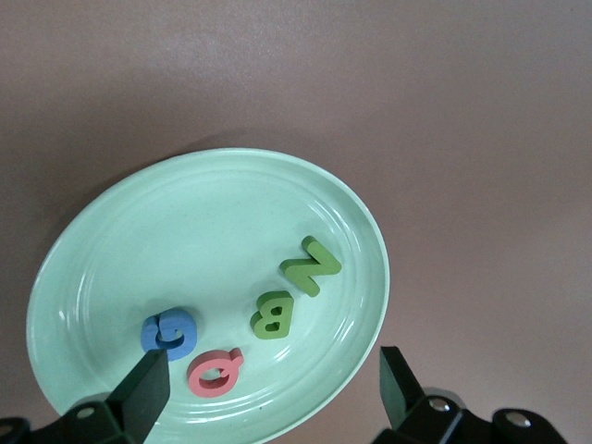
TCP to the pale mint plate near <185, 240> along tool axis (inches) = 1.7
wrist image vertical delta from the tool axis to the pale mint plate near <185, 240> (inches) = up: 1.8
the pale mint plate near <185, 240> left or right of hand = left
